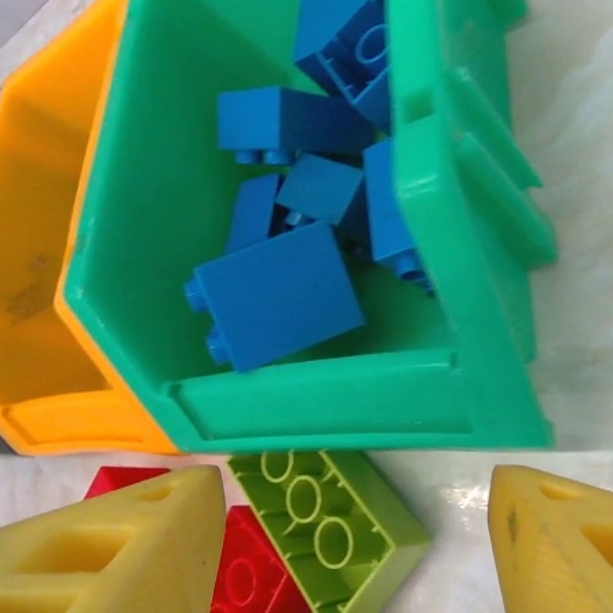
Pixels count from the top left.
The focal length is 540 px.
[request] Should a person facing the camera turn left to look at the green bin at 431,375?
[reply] yes
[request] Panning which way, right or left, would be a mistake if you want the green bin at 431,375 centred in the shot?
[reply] left
